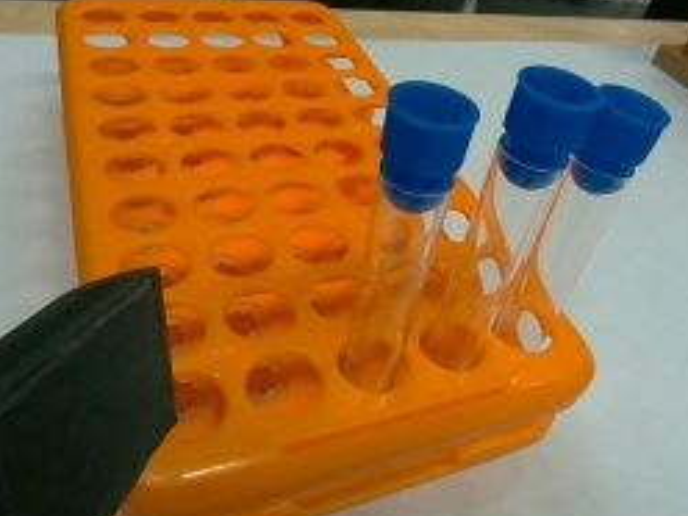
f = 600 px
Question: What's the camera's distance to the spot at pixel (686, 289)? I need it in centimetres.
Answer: 25.9 cm

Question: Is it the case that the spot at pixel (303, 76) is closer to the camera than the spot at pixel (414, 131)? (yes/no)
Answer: no

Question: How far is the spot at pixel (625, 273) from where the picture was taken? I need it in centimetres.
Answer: 26.2 cm

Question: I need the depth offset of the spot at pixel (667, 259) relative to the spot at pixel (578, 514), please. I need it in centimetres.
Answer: 9.8 cm

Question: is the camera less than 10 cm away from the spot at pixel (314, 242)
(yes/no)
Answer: no

